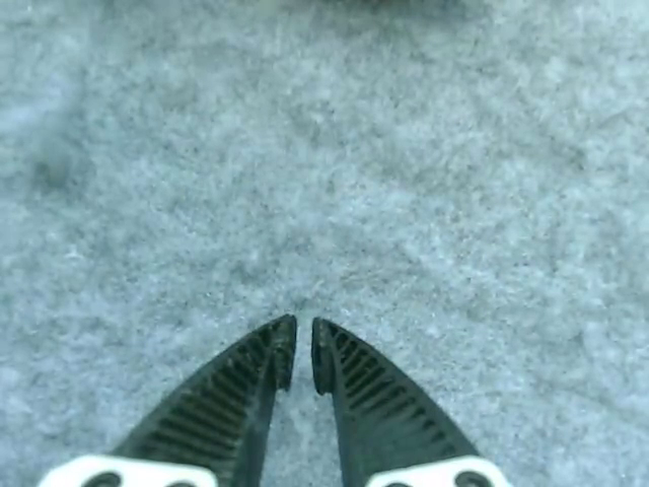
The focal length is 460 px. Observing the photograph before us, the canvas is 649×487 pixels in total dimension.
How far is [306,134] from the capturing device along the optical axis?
0.457 feet

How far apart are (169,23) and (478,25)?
97 millimetres

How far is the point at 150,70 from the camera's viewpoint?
0.452 feet

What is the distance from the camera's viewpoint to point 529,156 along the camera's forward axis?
14.5 centimetres

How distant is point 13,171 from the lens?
5.15 inches

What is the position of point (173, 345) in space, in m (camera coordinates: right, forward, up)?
(-0.046, 0.129, -0.028)

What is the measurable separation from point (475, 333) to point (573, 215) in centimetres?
4.9

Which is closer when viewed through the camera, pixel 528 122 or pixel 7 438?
pixel 7 438

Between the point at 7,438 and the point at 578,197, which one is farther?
the point at 578,197

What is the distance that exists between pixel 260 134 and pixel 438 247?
2.51 inches

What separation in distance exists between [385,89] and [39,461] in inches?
5.69

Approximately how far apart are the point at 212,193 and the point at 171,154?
17mm

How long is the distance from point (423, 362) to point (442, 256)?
32 millimetres

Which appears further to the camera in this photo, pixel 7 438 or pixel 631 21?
pixel 631 21

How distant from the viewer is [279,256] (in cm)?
13.4

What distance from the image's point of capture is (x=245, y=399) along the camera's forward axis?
0.092 meters

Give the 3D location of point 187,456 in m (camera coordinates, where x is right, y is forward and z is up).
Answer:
(-0.025, 0.077, -0.035)

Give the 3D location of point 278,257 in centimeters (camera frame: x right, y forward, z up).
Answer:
(-1.7, 13.4, -0.4)

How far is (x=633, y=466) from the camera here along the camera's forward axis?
13.6 cm

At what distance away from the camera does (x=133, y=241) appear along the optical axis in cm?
13.1

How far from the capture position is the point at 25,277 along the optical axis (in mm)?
128
